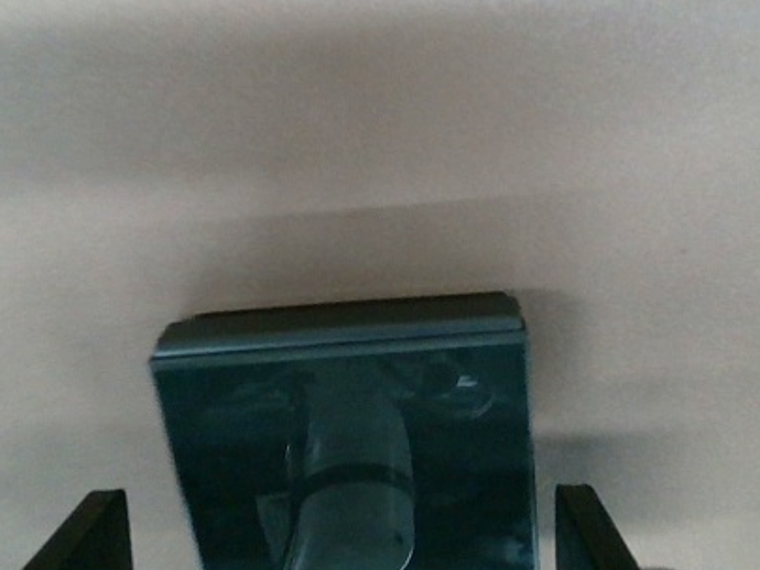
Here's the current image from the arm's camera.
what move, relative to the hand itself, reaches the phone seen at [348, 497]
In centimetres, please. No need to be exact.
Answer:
Right 0 centimetres, up 1 centimetre and back 2 centimetres
